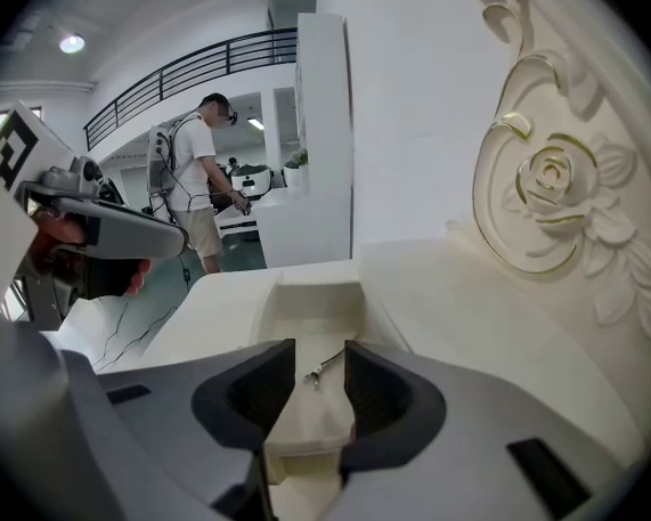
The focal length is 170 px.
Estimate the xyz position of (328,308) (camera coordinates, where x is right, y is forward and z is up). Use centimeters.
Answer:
(0.4, 19.2, -5.5)

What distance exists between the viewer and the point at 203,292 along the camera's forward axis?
0.889ft

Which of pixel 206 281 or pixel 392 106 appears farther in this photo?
pixel 392 106

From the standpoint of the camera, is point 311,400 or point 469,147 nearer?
point 311,400

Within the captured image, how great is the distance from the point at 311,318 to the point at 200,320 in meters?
0.170

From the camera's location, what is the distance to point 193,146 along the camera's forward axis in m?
0.719

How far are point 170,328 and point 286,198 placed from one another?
3.414 feet

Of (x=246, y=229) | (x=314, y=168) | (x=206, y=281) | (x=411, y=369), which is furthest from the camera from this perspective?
(x=246, y=229)

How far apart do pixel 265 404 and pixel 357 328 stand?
13.2 centimetres

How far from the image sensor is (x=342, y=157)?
852 mm

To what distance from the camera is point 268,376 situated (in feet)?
0.262

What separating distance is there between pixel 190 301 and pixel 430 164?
1.694 feet

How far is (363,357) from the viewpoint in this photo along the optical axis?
0.284ft

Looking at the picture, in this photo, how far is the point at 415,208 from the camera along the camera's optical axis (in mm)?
370

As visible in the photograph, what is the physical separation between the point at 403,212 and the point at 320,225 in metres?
0.648

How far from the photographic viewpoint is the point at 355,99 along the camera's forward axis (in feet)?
2.157

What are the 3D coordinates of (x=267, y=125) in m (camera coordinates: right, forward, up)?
(-0.895, 2.183, 2.082)

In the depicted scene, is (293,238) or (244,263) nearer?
(293,238)

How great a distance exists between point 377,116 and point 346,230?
665 millimetres

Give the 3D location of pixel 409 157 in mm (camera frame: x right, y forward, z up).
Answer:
(204, 355, 246)

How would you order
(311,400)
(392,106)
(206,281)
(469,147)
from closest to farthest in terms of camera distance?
(311,400)
(469,147)
(206,281)
(392,106)

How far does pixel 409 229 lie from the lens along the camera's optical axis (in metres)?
0.409

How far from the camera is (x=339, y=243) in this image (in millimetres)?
1099
